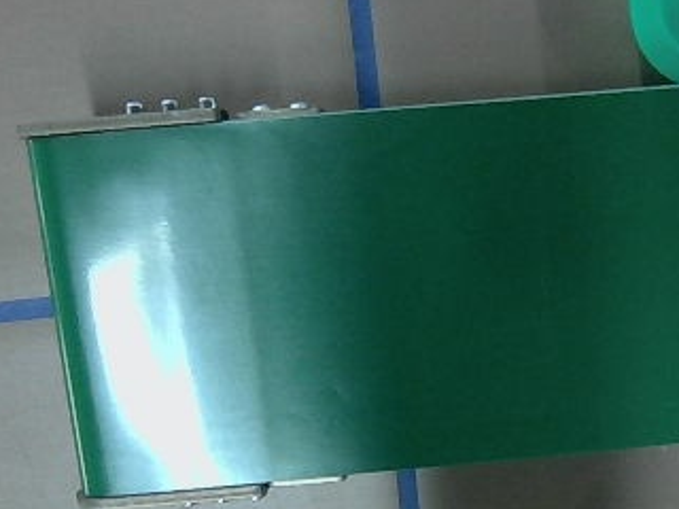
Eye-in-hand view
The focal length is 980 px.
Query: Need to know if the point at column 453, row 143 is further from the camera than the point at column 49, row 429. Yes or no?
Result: No.
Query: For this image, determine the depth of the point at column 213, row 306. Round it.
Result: 41 centimetres, roughly.
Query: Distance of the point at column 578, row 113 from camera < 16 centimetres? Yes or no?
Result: No.
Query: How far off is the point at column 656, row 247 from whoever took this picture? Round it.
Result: Somewhere near 40 centimetres.
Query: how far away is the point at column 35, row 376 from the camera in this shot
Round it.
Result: Somewhere near 49 centimetres.
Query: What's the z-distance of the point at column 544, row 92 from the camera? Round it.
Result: The depth is 46 centimetres.
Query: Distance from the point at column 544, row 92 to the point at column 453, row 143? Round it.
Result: Best guess: 9 centimetres.
